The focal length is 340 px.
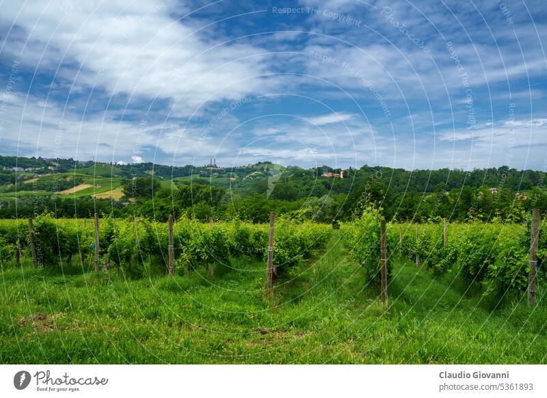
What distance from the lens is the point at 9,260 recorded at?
18.9 m

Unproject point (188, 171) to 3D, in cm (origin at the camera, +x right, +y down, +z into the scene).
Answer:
(-428, -136, 1716)

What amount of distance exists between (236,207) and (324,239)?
7.30 meters

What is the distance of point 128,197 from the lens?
1767 centimetres

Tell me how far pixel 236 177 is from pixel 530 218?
1141cm

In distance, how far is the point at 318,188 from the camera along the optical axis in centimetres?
1917

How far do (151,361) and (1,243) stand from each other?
19.8m

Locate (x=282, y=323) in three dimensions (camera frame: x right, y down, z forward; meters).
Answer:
(0.23, 3.31, 9.12)

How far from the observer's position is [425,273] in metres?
17.3

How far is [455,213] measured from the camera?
41.1m

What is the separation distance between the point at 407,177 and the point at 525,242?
5.34 meters

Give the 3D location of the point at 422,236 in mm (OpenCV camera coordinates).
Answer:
(9088, 2267, 20781)

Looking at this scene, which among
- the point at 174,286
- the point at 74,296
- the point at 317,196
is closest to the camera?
the point at 74,296

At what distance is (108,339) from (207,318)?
2863 mm

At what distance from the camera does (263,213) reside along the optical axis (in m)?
22.9

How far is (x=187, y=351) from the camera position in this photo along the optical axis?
6.66 metres

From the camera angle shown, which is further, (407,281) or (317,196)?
(317,196)

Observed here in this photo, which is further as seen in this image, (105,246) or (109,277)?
(105,246)

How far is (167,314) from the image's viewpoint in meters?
8.70

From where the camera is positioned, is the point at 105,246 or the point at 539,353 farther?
the point at 105,246

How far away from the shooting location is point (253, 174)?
1764cm

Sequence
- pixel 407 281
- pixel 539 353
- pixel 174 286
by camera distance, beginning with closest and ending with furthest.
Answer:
pixel 539 353, pixel 174 286, pixel 407 281

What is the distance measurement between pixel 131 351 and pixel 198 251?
8999 mm
